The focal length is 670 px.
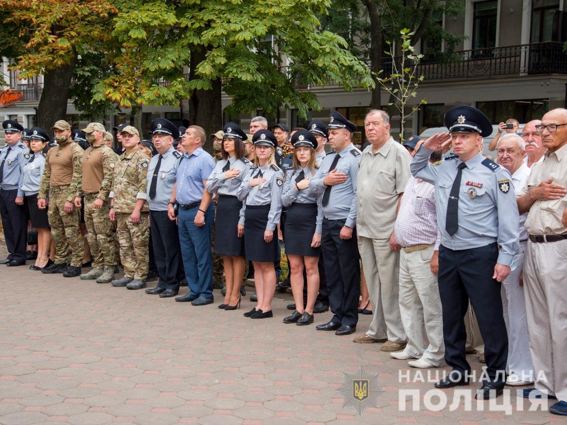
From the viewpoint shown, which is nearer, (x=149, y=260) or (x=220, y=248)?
(x=220, y=248)

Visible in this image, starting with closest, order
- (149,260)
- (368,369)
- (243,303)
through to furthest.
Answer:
(368,369) → (243,303) → (149,260)

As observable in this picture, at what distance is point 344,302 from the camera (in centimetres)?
735

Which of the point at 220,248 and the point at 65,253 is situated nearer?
the point at 220,248

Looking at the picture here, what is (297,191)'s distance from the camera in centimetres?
753

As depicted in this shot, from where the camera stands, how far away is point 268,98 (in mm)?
16421

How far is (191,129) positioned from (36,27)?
8.66m

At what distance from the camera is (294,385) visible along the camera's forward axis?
5.65 metres

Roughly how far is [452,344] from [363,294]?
285 centimetres

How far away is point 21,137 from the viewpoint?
12.4 metres

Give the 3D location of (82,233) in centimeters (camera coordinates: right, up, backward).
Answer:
(-340, -36, -1139)

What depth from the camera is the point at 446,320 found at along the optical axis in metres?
5.67

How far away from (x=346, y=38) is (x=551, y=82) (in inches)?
292

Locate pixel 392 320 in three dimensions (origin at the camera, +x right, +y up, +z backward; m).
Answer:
(1.09, -1.09, -6.77)

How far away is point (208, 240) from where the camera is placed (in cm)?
883

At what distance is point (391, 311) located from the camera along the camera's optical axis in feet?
22.3

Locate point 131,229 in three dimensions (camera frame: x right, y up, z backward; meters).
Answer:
(-2.19, -0.25, -9.69)

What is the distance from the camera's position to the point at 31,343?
6851mm

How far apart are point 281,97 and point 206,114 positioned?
1.99 m

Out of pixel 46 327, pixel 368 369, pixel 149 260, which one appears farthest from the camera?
pixel 149 260

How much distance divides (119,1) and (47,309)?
28.2ft

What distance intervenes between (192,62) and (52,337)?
9.83 m
